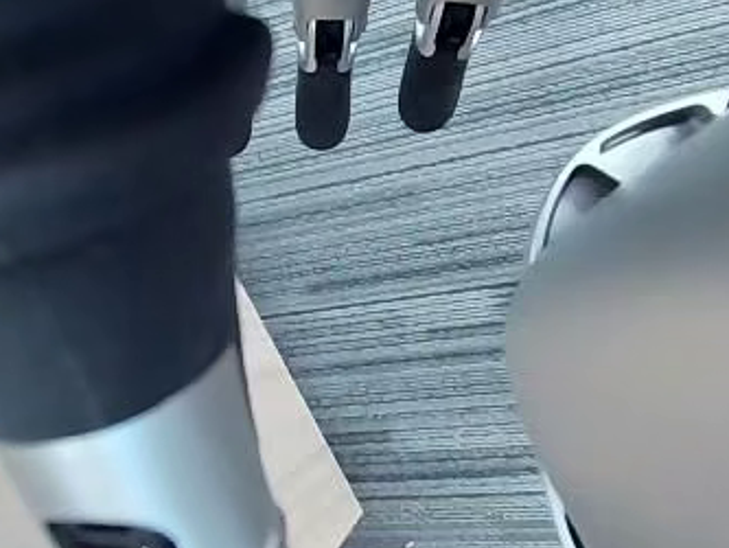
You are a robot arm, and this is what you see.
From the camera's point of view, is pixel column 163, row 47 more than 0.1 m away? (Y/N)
N

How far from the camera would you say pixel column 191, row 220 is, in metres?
Pixel column 191, row 220 lies at roughly 0.060 m from the camera.

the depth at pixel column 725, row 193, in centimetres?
Pixel column 725, row 193 is at a depth of 11.5 cm.

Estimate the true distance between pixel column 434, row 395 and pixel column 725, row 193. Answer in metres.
As the crow flies, pixel column 434, row 395 to pixel column 725, row 193 is 0.517 m.

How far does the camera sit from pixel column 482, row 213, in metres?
From the viewpoint of this photo, pixel column 482, row 213 is 0.621 m away.

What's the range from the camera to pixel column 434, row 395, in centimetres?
From where the picture was taken, pixel column 434, row 395 is about 61.8 cm away.

